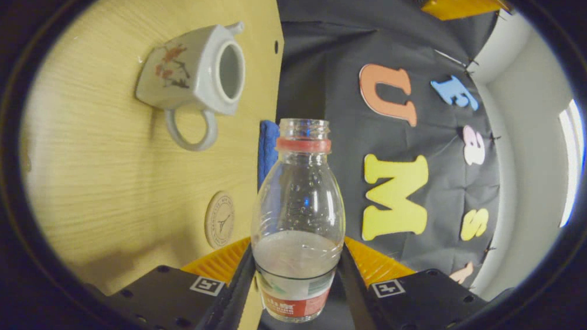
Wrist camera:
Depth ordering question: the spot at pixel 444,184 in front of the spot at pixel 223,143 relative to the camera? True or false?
false
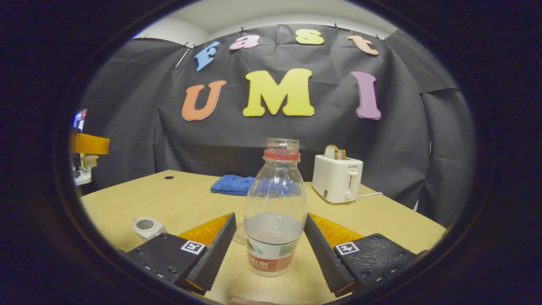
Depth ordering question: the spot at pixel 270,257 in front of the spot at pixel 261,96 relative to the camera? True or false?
true
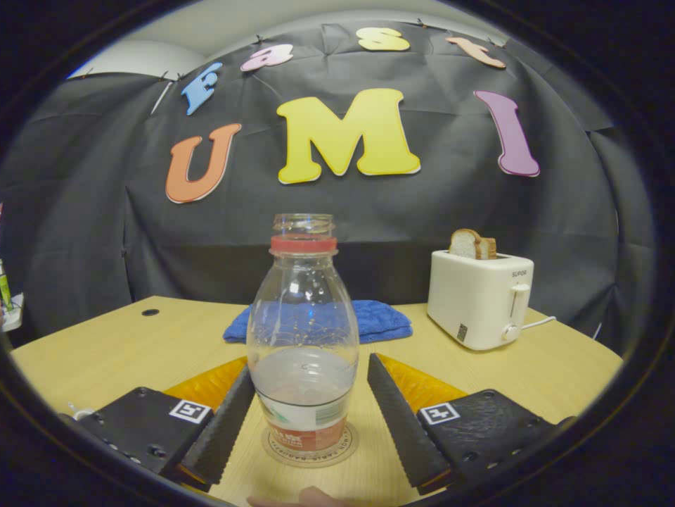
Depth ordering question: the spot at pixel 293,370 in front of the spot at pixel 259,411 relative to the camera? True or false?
true
